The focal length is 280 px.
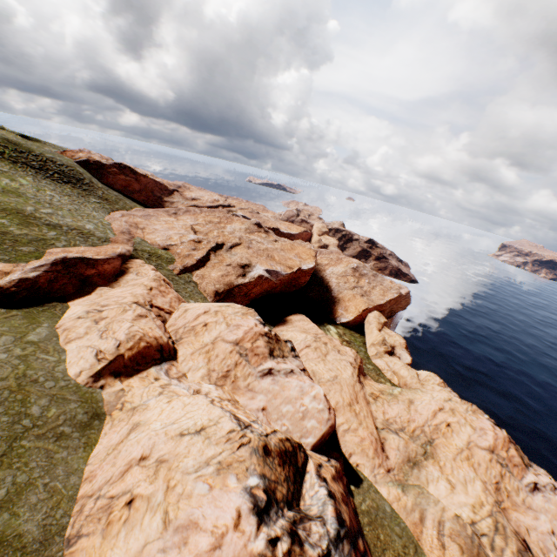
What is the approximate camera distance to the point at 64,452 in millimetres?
14008

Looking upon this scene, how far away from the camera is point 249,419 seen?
48.6 feet

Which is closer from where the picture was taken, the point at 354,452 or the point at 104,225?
the point at 354,452

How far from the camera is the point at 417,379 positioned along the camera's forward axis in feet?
137

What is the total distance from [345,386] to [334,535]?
19161mm

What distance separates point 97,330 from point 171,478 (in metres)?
14.6

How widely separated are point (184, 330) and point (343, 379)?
59.0ft

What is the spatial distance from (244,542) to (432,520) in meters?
17.2

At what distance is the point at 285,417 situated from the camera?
21.3 metres

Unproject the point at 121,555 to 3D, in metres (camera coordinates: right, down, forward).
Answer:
(-5.79, 10.23, 10.27)

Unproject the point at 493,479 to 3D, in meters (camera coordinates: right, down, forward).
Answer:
(18.83, 17.61, 24.34)

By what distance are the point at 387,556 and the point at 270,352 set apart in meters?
14.9

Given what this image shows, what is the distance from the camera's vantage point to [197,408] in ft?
49.2

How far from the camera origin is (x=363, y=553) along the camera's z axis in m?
12.8

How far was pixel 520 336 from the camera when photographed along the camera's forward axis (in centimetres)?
7600

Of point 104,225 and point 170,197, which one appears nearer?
point 104,225

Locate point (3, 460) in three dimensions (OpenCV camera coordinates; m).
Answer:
(-12.30, 8.17, 12.48)

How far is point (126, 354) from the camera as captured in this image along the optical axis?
1962cm

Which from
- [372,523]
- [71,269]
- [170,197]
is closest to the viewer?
[372,523]

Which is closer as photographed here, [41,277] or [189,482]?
[189,482]

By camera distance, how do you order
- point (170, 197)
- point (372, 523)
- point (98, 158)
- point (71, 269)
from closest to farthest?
1. point (372, 523)
2. point (71, 269)
3. point (98, 158)
4. point (170, 197)

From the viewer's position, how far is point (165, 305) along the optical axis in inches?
1123

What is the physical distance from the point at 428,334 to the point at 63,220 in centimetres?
7112
